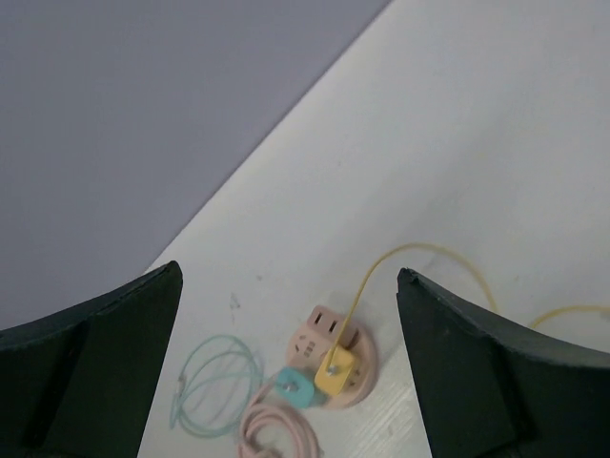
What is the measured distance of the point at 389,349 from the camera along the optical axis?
0.415 m

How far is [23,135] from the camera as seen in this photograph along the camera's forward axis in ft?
1.299

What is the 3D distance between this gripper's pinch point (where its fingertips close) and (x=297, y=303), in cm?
34.1

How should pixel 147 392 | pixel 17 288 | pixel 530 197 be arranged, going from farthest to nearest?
pixel 17 288 → pixel 530 197 → pixel 147 392

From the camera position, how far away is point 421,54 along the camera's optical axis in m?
0.563

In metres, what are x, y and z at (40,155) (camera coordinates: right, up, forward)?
(-0.297, 0.086, 0.417)

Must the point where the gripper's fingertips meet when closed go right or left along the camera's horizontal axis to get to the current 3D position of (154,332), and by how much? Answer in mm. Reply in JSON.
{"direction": "left", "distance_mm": 43}

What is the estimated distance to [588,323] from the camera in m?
0.352

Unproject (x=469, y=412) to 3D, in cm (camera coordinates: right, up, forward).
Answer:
(3.9, -4.2, 8.6)

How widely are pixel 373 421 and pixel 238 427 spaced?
0.545ft

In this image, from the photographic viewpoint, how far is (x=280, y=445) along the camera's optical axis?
0.420 metres

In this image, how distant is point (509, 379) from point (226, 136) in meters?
0.544

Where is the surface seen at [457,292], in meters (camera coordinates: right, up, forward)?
(0.170, -0.067, 0.411)

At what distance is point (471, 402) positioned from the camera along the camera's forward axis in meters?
0.085

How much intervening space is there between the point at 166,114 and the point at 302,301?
300 mm

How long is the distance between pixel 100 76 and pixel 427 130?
408 millimetres

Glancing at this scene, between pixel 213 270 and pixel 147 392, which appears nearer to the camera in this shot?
pixel 147 392

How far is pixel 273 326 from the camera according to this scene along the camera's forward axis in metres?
0.483

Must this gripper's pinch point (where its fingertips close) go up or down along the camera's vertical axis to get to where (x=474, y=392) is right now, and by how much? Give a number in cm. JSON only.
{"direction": "down", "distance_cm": 1.9}

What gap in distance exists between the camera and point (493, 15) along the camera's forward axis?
0.541 meters

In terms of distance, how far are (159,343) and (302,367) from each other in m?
0.339

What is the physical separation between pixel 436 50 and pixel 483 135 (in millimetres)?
175

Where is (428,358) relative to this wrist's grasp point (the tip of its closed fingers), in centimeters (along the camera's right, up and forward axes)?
(4.4, -2.1, -3.6)

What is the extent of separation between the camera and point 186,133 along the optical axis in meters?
0.516

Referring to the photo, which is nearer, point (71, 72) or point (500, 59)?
point (71, 72)

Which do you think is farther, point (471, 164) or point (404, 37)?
point (404, 37)

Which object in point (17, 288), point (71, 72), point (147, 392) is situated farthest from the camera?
point (17, 288)
